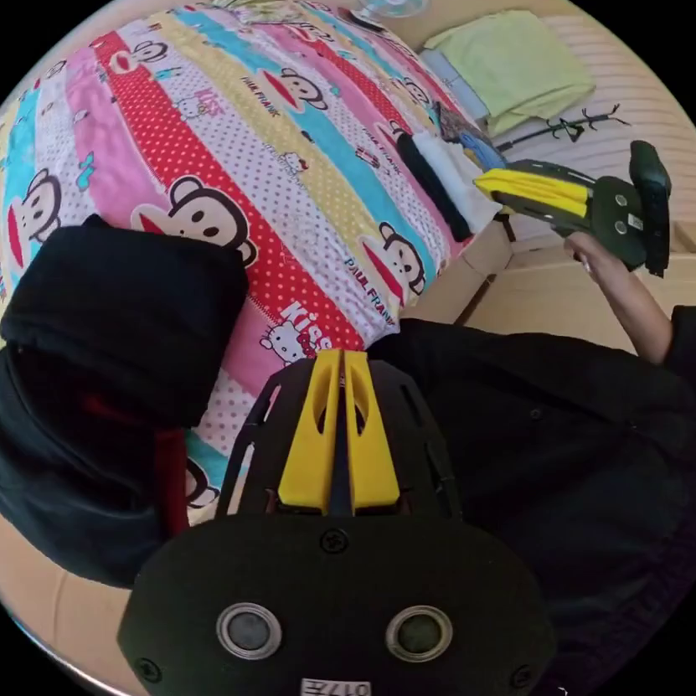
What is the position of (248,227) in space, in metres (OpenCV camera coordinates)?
(-0.185, -0.227, 0.388)

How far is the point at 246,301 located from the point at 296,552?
0.411 m

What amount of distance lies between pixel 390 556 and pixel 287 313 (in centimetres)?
42.3

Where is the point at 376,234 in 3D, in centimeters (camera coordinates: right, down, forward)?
(6.9, -27.7, 53.8)

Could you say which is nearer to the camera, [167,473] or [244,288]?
[167,473]

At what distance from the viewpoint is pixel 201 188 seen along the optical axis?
1.091ft

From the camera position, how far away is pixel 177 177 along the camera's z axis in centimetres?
30.4

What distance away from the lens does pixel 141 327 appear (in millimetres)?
220

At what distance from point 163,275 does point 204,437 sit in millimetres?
270

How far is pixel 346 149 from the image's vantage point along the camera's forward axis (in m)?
0.493

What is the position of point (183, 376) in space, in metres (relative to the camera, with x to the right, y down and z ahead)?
(-0.208, 0.034, 0.256)

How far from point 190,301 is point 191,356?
0.070m

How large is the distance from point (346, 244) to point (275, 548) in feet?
1.735

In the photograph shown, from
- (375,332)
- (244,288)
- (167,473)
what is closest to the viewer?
(167,473)

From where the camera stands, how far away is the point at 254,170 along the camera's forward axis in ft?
1.250

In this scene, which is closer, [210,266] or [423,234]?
[210,266]

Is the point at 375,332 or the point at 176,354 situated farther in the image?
the point at 375,332

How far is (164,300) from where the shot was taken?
0.238 m

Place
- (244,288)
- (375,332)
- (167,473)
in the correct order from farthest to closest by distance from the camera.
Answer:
(375,332) > (244,288) > (167,473)

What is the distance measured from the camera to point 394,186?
1.900 feet

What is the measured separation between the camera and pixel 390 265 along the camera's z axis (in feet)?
1.835

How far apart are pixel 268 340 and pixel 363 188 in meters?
0.440

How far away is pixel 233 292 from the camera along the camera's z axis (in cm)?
31.8
